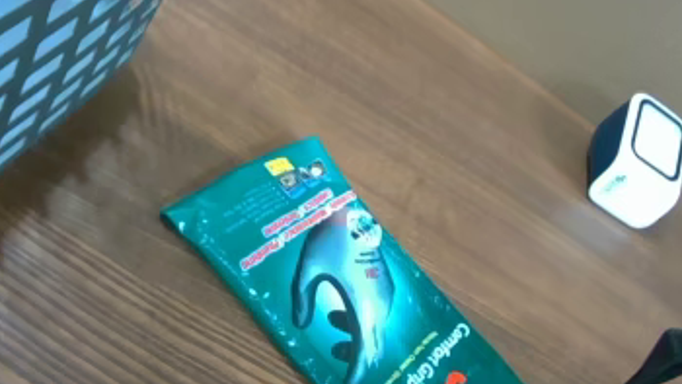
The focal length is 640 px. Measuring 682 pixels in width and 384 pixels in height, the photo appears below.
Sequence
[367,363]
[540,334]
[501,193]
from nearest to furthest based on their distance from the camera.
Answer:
[367,363]
[540,334]
[501,193]

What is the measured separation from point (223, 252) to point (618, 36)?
0.54 metres

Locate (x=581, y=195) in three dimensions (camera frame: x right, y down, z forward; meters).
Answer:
(0.262, 0.004, 0.670)

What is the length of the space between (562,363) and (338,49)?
0.34 meters

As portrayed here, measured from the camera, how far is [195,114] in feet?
1.55

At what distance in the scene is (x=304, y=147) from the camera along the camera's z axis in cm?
47.1

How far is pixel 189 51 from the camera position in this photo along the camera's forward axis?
509 mm

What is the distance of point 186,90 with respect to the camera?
0.48 metres

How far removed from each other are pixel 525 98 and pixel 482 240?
0.26m

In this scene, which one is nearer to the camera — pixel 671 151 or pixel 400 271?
pixel 400 271

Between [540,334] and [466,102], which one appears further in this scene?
[466,102]

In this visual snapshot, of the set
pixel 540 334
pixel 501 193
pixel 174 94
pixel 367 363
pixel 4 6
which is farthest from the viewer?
pixel 501 193

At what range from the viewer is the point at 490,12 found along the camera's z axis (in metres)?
0.73

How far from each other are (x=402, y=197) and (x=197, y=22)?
22.3 cm

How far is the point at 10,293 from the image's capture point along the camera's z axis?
13.37 inches

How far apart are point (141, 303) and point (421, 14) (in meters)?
0.49

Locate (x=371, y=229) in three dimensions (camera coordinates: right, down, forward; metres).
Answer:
(0.023, 0.027, 0.459)

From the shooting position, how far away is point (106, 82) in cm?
43.5

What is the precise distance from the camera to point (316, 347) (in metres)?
0.39

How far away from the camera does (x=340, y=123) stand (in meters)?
0.55

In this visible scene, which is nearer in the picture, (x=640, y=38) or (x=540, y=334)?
(x=540, y=334)

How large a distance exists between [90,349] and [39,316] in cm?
3.1

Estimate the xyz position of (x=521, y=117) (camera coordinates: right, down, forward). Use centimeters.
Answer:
(20.3, -8.3, 69.9)
